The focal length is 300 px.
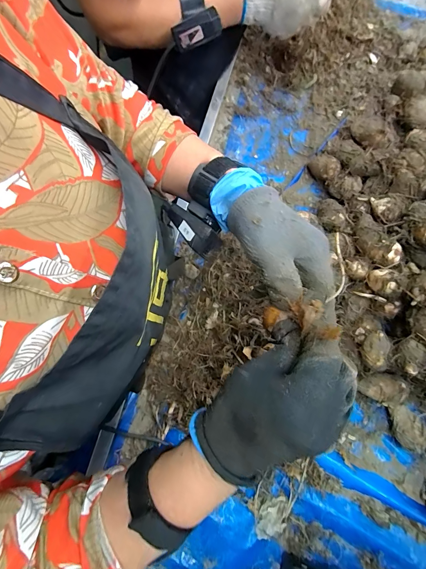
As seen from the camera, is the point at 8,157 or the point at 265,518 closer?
the point at 8,157

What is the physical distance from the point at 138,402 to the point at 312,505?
27.8cm

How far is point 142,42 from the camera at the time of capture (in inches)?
17.76

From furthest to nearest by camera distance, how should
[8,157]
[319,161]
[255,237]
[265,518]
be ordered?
[319,161] → [265,518] → [255,237] → [8,157]

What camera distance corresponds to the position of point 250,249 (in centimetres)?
25.4

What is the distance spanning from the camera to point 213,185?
28.4 centimetres

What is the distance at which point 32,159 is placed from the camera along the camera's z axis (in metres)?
0.169

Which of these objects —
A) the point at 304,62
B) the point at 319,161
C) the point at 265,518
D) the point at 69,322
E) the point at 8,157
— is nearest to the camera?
the point at 8,157

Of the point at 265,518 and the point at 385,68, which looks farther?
the point at 385,68

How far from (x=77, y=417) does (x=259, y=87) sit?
2.076 feet

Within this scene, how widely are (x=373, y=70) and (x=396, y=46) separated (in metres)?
0.065

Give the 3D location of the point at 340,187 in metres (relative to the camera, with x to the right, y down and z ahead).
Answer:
(0.210, -0.160, 0.491)

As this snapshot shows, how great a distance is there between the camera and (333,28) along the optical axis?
23.52 inches

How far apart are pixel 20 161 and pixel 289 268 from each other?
191 millimetres

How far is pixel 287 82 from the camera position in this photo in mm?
580

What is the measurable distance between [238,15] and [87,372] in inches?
22.07

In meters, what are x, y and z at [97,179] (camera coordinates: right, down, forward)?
(-0.082, -0.075, 0.208)

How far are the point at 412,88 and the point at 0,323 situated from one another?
0.718 m

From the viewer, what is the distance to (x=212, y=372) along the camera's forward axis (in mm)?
422

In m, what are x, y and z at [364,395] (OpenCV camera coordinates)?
(0.226, 0.166, 0.447)

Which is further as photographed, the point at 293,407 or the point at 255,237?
the point at 255,237

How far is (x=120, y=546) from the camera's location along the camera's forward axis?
21.3 cm

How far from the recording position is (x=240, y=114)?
556 millimetres
